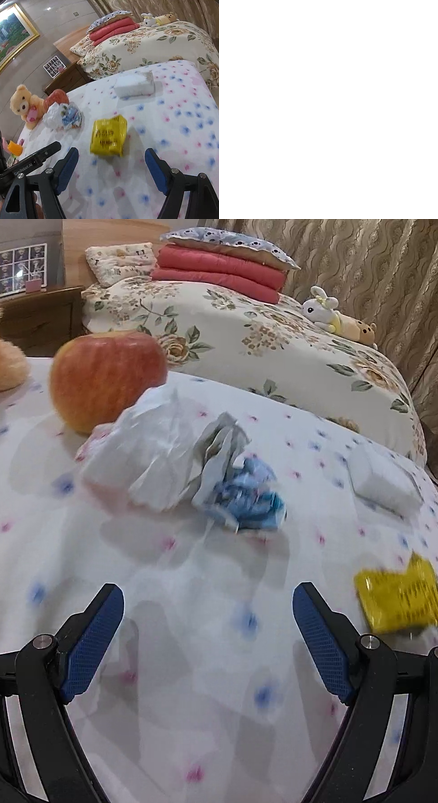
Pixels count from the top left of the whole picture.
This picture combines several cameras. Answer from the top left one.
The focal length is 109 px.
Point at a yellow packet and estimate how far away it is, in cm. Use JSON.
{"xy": [108, 136], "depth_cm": 13.3}
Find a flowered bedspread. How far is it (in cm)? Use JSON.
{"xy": [178, 123], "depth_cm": 13.4}
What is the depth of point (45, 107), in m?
0.302
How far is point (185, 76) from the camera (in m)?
0.176
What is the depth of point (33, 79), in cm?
117.4
